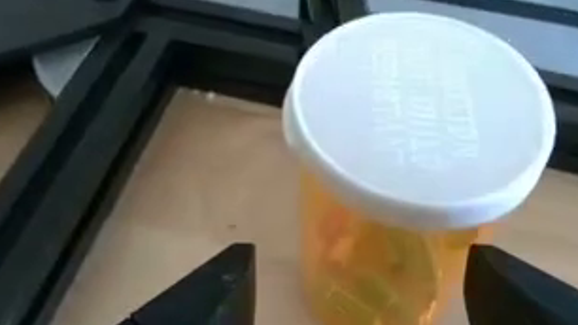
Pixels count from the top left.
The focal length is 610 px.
<question>Find the depth of the black frame rail at pixel x=80, y=114.</question>
<answer>16.0 cm</answer>
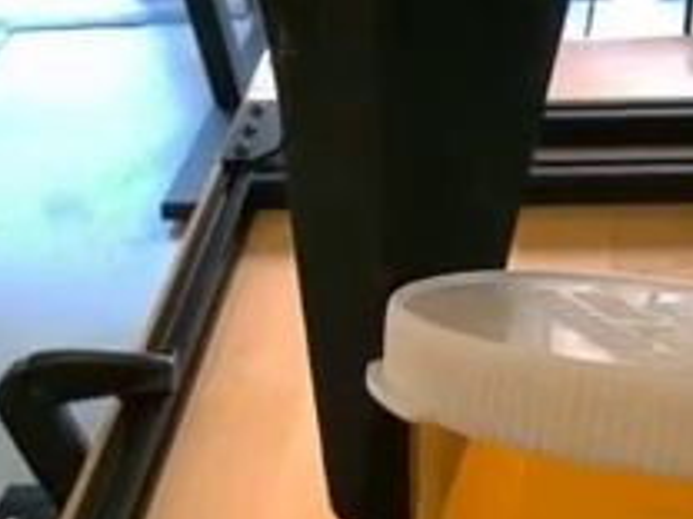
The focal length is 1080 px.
<question>Find the depth of the spot at x=198, y=281.</question>
<answer>65.1 cm</answer>
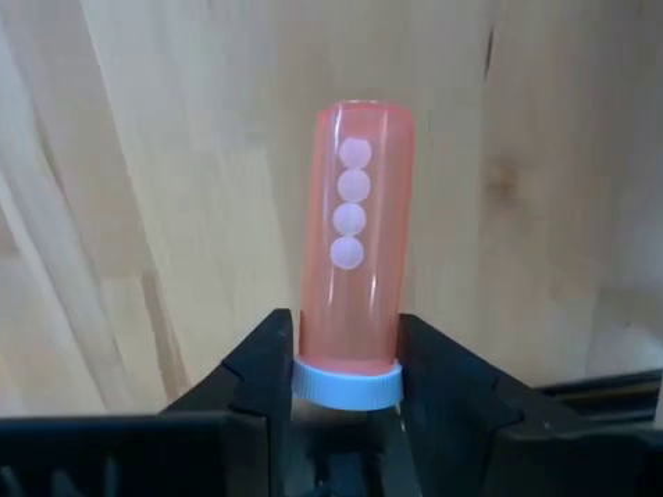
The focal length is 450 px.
<question>Find the depth of the pink bottle at pixel x=356, y=249.</question>
<answer>9.3 cm</answer>
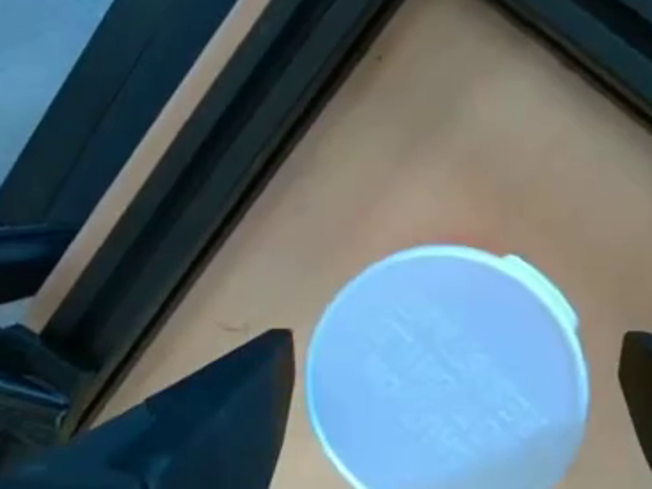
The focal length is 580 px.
<question>Find the depth of the spot at x=336, y=41.</question>
<answer>13.9 cm</answer>
